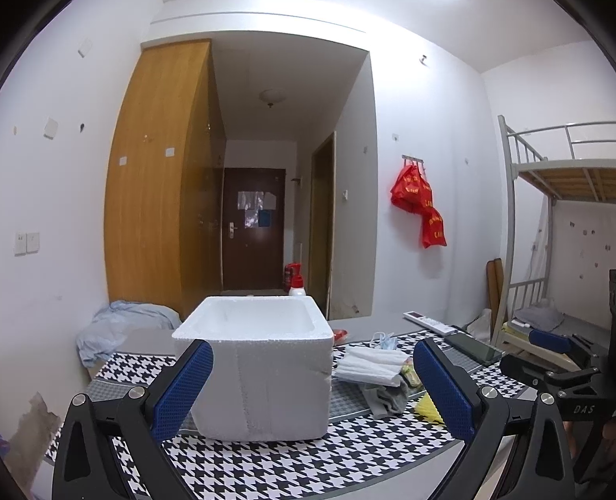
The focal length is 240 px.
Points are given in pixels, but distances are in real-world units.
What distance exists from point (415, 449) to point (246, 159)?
4.213m

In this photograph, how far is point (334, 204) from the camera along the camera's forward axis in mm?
2305

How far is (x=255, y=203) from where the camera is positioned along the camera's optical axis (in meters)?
3.930

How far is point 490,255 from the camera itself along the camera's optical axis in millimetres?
1929

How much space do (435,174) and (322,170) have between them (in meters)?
1.579

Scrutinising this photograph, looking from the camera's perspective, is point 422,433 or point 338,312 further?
point 338,312

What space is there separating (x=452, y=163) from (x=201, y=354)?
2205 millimetres

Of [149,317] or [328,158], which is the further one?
[328,158]

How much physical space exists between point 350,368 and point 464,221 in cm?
197.1

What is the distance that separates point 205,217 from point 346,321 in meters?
2.070

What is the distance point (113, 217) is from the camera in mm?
1212

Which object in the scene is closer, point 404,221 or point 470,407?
point 470,407

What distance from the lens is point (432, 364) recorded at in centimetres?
8.7

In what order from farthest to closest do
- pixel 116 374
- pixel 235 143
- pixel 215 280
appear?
1. pixel 235 143
2. pixel 215 280
3. pixel 116 374

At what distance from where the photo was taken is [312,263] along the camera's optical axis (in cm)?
306.8

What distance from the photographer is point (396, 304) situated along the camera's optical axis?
1646 mm

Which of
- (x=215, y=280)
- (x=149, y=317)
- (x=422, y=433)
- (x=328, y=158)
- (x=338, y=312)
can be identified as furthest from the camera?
(x=215, y=280)

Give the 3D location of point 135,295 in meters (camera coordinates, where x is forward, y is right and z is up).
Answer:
(1.295, -1.150, -0.276)

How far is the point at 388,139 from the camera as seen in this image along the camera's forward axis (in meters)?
1.537

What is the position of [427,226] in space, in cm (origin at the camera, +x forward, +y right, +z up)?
(160.0, 85.8, 18.5)

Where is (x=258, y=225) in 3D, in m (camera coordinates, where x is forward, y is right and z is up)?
(3.971, -0.816, 0.414)

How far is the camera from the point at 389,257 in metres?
1.599

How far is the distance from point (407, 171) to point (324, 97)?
1563 millimetres
